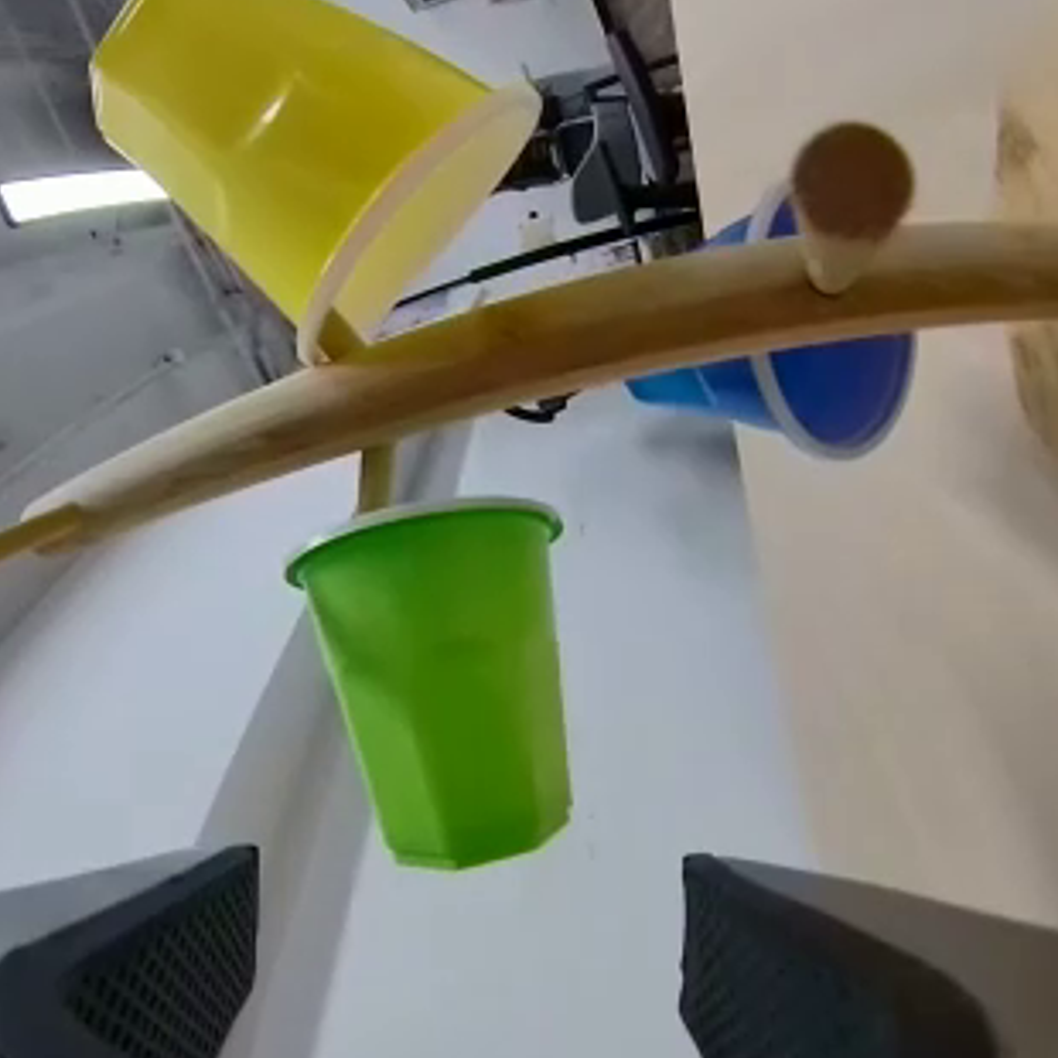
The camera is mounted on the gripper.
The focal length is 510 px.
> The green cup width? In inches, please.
2.0 inches
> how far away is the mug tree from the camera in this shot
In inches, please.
3.1 inches
